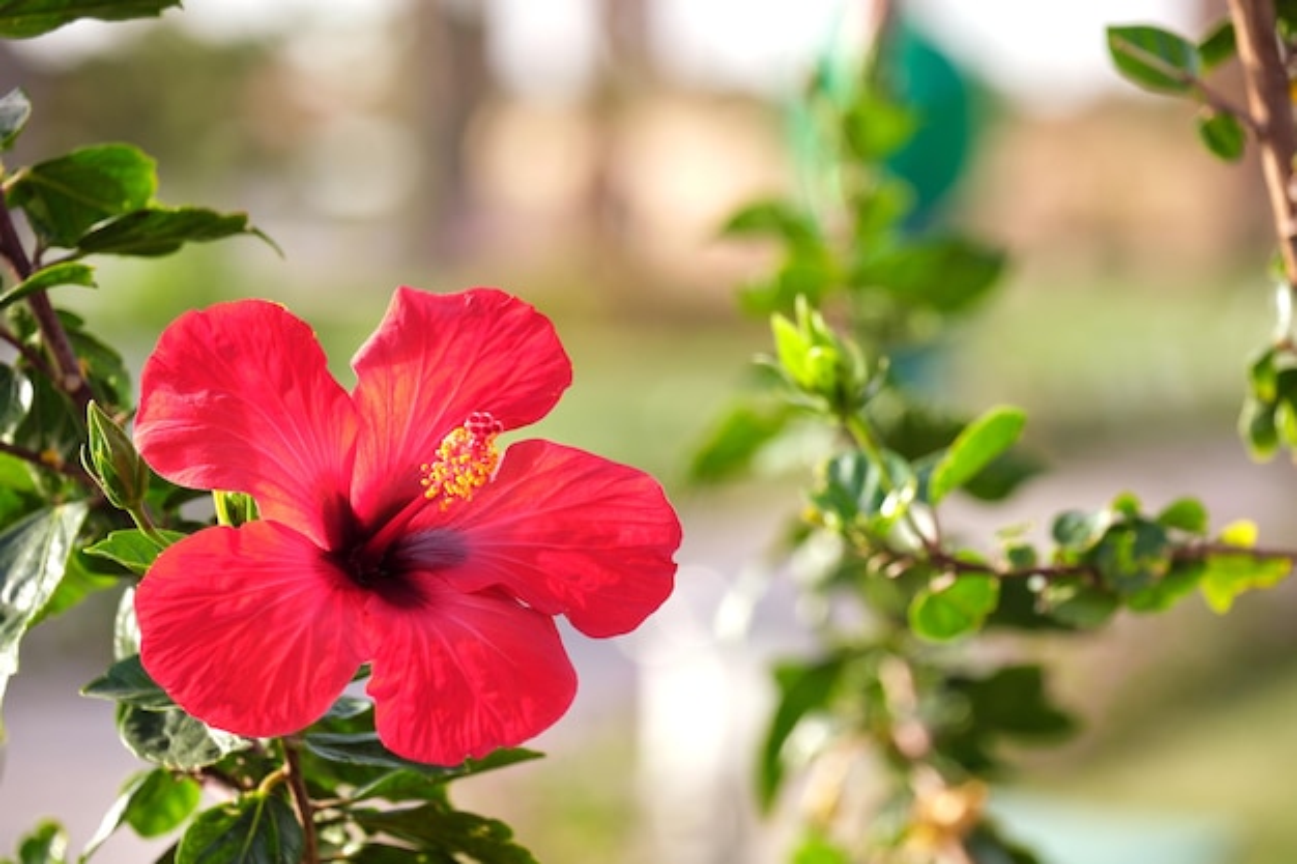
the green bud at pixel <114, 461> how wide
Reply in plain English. Somewhere near 1.1 centimetres.
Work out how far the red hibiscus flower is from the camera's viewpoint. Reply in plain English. Estimated at 60.2 centimetres.
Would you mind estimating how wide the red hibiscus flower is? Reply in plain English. About 11.6 centimetres.
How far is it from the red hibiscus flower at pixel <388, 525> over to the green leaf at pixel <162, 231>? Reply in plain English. Around 10.0 centimetres, point to point.
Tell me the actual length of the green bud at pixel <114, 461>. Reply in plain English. close to 2.4 centimetres
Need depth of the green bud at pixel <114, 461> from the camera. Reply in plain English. 57.2 centimetres or so.
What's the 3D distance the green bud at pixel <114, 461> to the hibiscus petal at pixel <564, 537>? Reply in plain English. approx 9.7 centimetres
